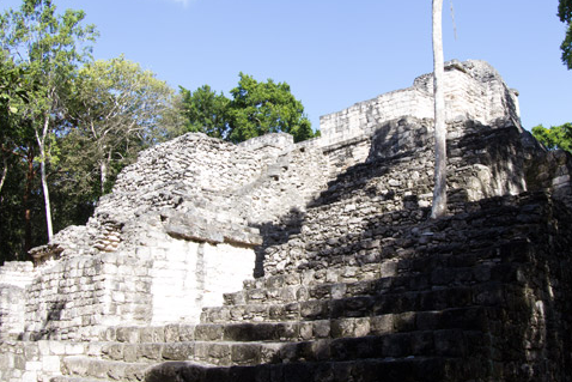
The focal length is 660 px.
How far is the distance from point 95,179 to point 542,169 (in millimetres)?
18745

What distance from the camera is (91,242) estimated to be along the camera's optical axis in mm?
15837

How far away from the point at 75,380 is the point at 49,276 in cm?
441

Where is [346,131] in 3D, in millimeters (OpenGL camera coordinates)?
(1788, 1764, -19281)

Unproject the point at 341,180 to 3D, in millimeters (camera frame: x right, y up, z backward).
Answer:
(1230, 239, -14425)

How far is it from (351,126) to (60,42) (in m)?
12.0

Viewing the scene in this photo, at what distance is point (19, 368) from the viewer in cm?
842

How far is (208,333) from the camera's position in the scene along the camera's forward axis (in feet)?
25.1

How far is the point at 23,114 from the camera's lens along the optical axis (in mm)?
23568

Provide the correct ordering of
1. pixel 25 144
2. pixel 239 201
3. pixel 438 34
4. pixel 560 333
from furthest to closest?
1. pixel 25 144
2. pixel 239 201
3. pixel 438 34
4. pixel 560 333

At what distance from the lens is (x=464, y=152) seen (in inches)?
524

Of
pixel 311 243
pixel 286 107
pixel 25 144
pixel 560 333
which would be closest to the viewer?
pixel 560 333

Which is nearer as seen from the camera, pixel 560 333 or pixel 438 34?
pixel 560 333

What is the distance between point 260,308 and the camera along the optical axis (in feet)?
26.3

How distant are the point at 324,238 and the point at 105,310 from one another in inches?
159

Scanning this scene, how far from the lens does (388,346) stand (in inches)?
223

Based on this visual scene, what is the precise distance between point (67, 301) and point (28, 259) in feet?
63.3

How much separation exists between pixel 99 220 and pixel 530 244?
12435mm

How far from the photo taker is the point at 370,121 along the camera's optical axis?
741 inches

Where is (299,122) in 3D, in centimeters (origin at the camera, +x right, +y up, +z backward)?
(74, 359, -3460)

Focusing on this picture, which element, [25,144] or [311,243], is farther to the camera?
[25,144]

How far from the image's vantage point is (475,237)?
336 inches

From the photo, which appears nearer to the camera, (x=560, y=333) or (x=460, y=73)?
(x=560, y=333)
